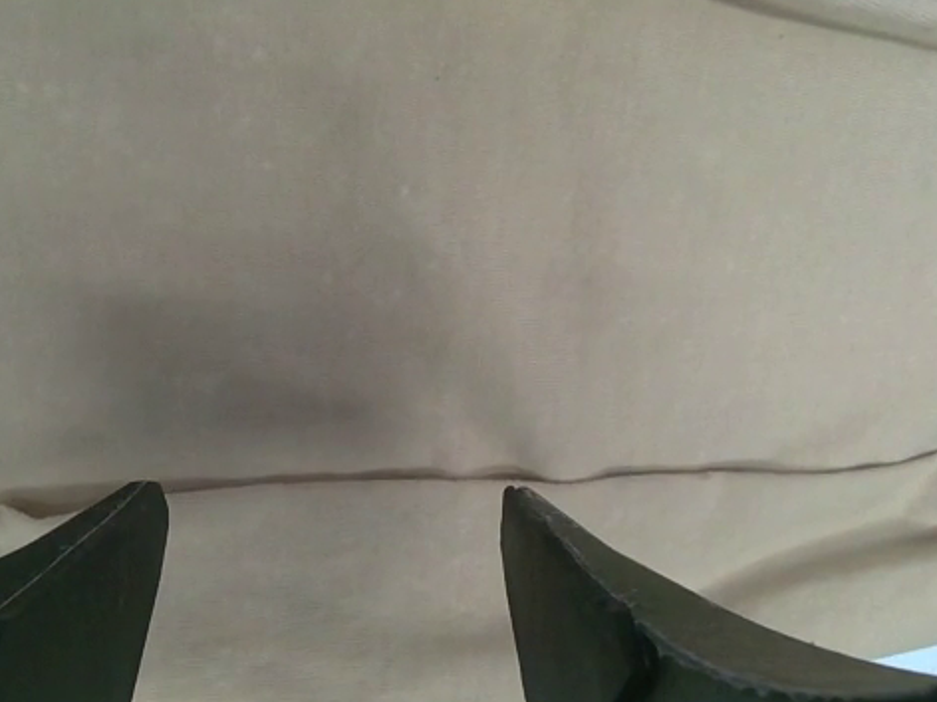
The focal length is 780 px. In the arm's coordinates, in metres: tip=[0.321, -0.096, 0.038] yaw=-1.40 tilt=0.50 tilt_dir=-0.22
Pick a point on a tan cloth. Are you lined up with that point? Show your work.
Tan cloth: at (90, 219)
Going straight down, the gripper lands at: (309, 434)
Gap right in the image: about -0.041 m
Gap up in the image: about 0.050 m
Image right, in the arm's axes = (cos(yaw), sin(yaw)) = (cos(-1.40), sin(-1.40)) = (0.170, -0.985)
Image up, in the arm's axes = (-sin(yaw), cos(yaw)) = (0.985, 0.170)
Move = gap right * image right + gap up * image up = -0.041 * (0.170, -0.985) + 0.050 * (0.985, 0.170) = (0.042, 0.049) m
New position = tip + move = (0.321, -0.096) + (0.042, 0.049) = (0.363, -0.047) m
Length of the move = sqrt(0.042^2 + 0.049^2) = 0.065 m
Lined up (within 0.02 m)? 0.065 >= 0.02, so no
